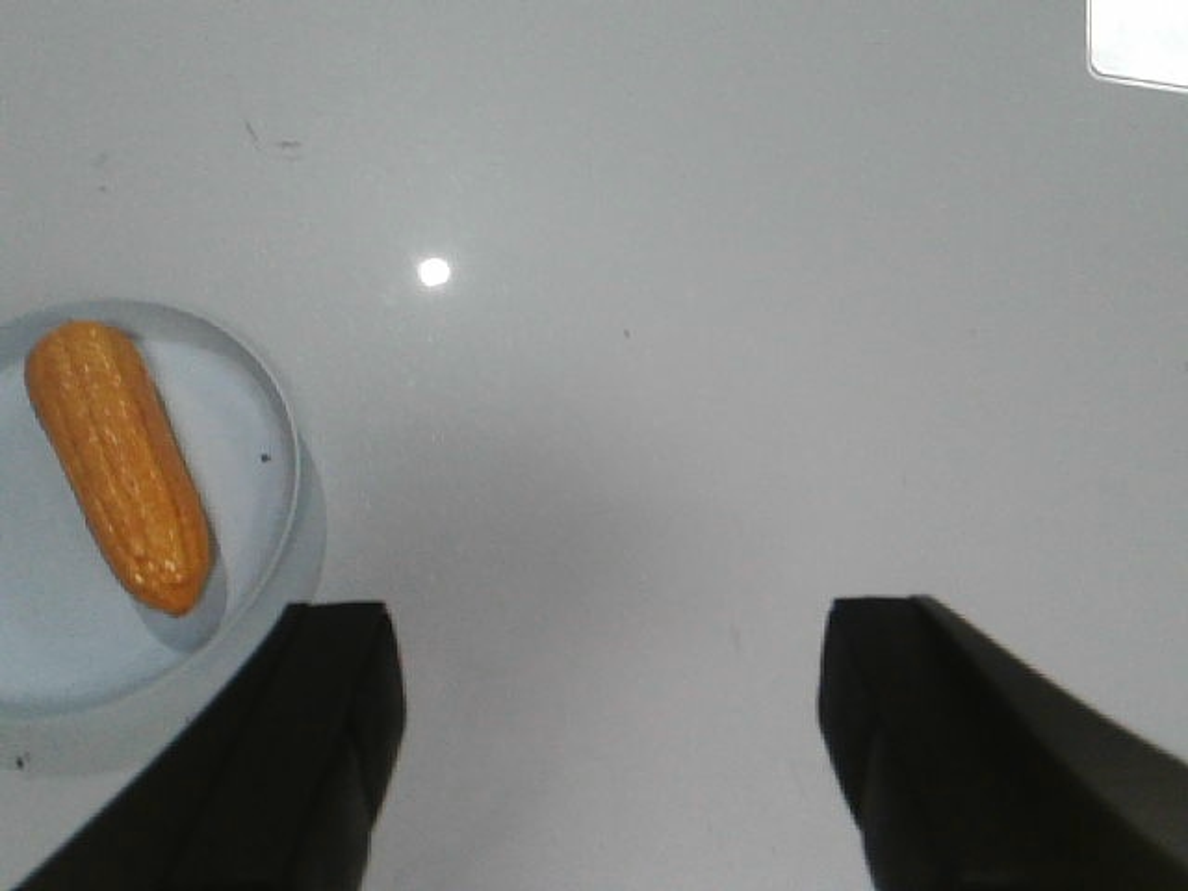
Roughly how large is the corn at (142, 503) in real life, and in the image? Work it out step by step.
Real span ≈ 12.9 cm
Opposite edges: (61, 325), (190, 607)
Span in pixels = √((190 - 61)² + (607 - 325)²) = 310 px
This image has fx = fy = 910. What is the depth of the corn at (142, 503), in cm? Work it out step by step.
Depth = focal length · real span / span in pixels = 910 · 12.9 / 310 = 37.9 cm
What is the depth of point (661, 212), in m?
0.45
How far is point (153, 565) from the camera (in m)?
0.35
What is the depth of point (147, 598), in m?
0.36
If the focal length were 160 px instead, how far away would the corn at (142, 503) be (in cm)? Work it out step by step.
Depth = focal length · real span / span in pixels = 160 · 12.9 / 310 = 6.7 cm
